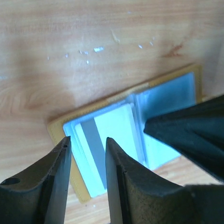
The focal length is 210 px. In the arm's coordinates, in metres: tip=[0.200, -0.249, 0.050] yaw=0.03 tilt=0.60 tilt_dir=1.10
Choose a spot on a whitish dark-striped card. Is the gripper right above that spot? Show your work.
Whitish dark-striped card: at (113, 131)
Where the gripper would land: (73, 119)
Error right in the image ≈ 0.040 m
Error up in the image ≈ -0.016 m
Image right, in the arm's axes = (cos(yaw), sin(yaw)) = (cos(0.03), sin(0.03)) = (1.000, 0.030)
Image up, in the arm's axes = (-sin(yaw), cos(yaw)) = (-0.030, 1.000)
Move = error right × image right + error up × image up = 0.040 × (1.000, 0.030) + (-0.016) × (-0.030, 1.000) = (0.040, -0.015) m
Target = tip + move = (0.200, -0.249) + (0.040, -0.015) = (0.240, -0.264) m
Length of the move = √(0.040² + (-0.015)²) = 0.043 m
Lined up (within 0.02 m)? 0.043 ≥ 0.02, so no
